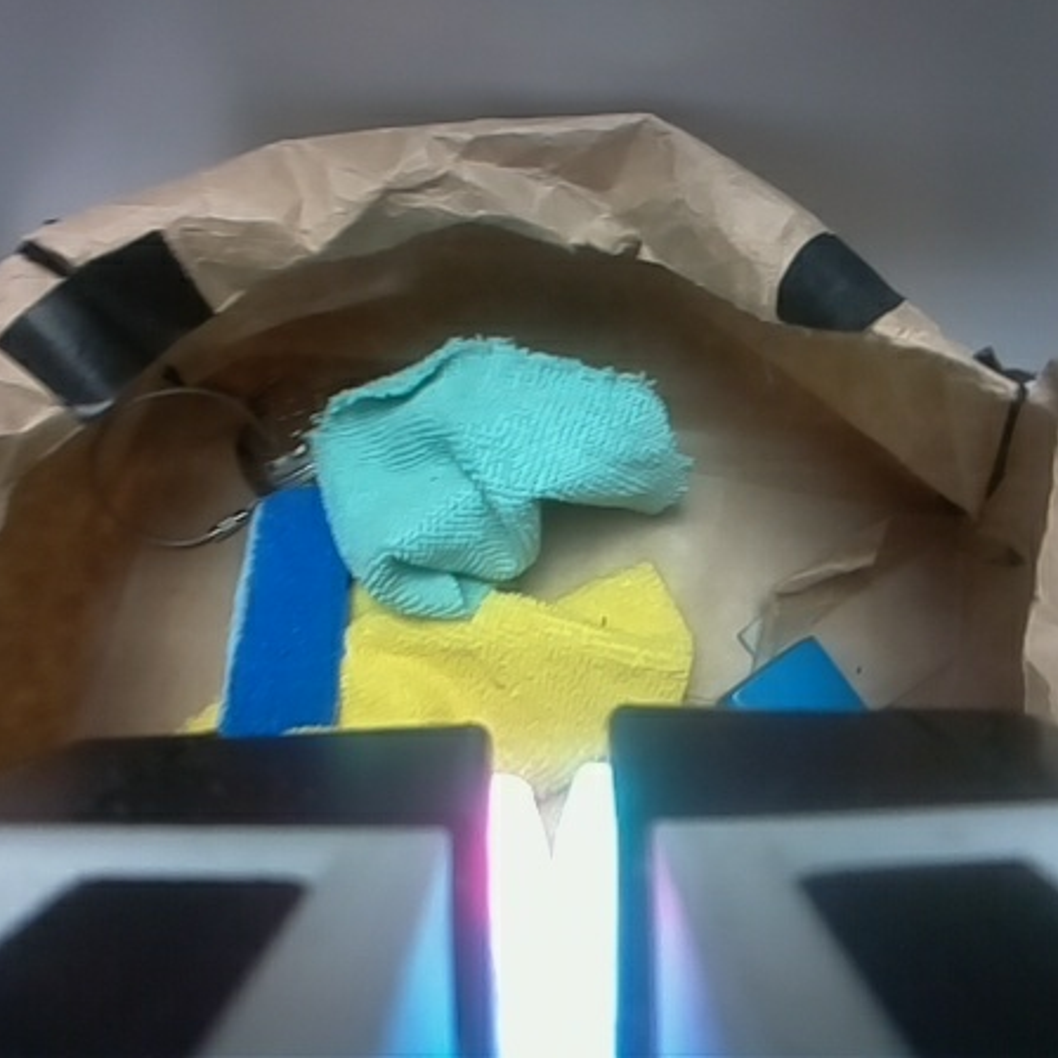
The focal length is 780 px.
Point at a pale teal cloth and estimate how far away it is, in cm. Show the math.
Location: (440, 456)
Edges: (336, 537), (651, 386)
Span in pixels = √((651 − 336)² + (537 − 386)²) = 349 px
Physical span ≈ 9.0 cm
Depth = focal length × physical span ÷ span in pixels = 780 × 9.0 ÷ 349 = 20.1 cm
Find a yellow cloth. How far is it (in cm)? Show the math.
Location: (534, 669)
Edges: (341, 701), (687, 672)
Span in pixels = √((687 − 341)² + (701 − 672)²) = 347 px
Physical span ≈ 9.4 cm
Depth = focal length × physical span ÷ span in pixels = 780 × 9.4 ÷ 347 = 21.1 cm
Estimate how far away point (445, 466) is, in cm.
20.1
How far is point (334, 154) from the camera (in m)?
0.159
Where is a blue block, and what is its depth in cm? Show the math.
Location: (291, 586)
Edges: (234, 607), (346, 621)
Span in pixels = √((346 − 234)² + (621 − 607)²) = 113 px
Physical span ≈ 3.0 cm
Depth = focal length × physical span ÷ span in pixels = 780 × 3.0 ÷ 113 = 20.7 cm
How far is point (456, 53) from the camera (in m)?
0.166
